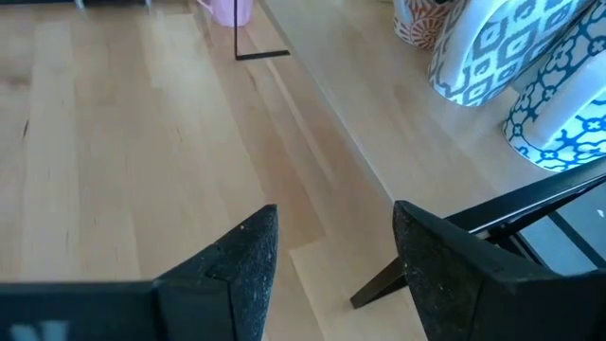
What's the camera's distance to pixel x=475, y=244? Tell me briefly. -> In camera coordinates, pixel x=475, y=244 has a depth of 7.1 centimetres.
What's the camera's distance to pixel x=91, y=41? Tell me briefly. -> In camera coordinates, pixel x=91, y=41 has a depth of 46.9 centimetres.
What's the camera's distance to pixel x=82, y=120? Tell me briefly. -> In camera coordinates, pixel x=82, y=120 has a depth of 38.0 centimetres.
What's the camera's distance to pixel x=164, y=148? Tell me briefly. -> In camera coordinates, pixel x=164, y=148 has a depth of 37.5 centimetres.
What's the camera's distance to pixel x=69, y=276? Tell me briefly. -> In camera coordinates, pixel x=69, y=276 has a depth of 27.7 centimetres.
What's the camera's distance to pixel x=231, y=188? Tell me briefly. -> In camera coordinates, pixel x=231, y=188 has a depth of 35.7 centimetres.
How far is pixel x=498, y=150 from where the picture was taken? Tell me briefly. -> Pixel x=498, y=150 is at a depth of 24.7 centimetres.
